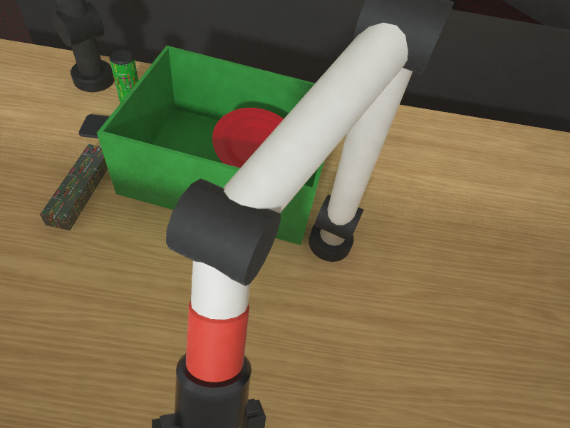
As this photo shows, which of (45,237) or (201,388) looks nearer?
(201,388)

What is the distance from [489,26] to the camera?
121.4cm

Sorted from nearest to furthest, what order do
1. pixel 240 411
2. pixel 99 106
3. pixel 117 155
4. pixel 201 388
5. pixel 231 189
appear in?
pixel 231 189 < pixel 201 388 < pixel 240 411 < pixel 117 155 < pixel 99 106

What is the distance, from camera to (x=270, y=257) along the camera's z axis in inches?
32.75

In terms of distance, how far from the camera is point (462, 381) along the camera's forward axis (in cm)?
72.7

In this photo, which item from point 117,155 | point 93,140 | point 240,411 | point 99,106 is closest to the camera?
point 240,411

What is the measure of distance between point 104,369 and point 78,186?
1.193 feet

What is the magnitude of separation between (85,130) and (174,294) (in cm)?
47.4

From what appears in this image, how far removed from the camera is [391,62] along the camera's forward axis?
1.222ft

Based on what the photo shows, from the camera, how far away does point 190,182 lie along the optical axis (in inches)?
31.05

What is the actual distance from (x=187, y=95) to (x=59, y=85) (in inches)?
13.39

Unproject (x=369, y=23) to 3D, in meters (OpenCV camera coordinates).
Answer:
(0.076, -0.171, 0.380)

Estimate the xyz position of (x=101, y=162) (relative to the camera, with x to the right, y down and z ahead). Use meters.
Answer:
(-0.383, -0.106, 0.881)

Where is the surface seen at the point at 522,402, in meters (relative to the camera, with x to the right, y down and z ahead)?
(0.405, 0.321, 0.718)

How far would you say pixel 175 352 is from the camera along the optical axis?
0.70 meters

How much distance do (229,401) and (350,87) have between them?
0.30 metres

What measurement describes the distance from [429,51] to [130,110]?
2.069 ft

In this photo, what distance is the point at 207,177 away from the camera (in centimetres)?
76.4

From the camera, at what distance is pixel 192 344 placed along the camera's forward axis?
372 millimetres

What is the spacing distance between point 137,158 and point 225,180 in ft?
0.56

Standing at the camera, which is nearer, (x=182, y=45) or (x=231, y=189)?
(x=231, y=189)

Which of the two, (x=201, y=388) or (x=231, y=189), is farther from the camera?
(x=201, y=388)

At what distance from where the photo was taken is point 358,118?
14.81 inches
